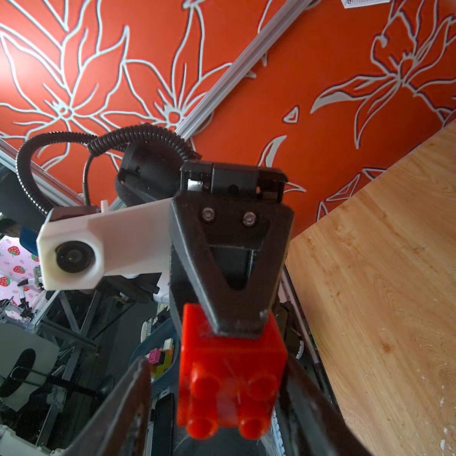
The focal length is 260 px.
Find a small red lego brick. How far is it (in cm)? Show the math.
Pixel: (230, 376)
Endpoints: (179, 370), (281, 377)
Apparent size = √((281 − 179)² + (377 − 370)²) = 102 px
Actual size ≈ 3.1 cm
Depth = focal length × actual size / apparent size = 260 × 3.1 / 102 = 7.9 cm
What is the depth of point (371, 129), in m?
0.654
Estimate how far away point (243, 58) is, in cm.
53.5
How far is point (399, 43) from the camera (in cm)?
56.1
